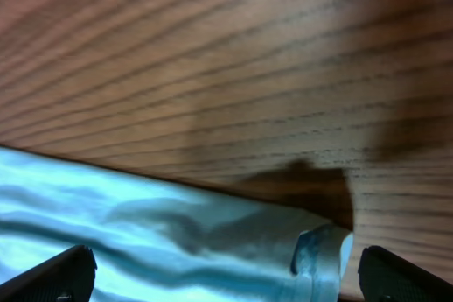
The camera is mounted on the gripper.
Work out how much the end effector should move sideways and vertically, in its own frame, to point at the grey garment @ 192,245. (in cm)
Left 1.7 cm and down 3.1 cm
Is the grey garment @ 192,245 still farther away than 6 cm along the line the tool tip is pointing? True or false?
False
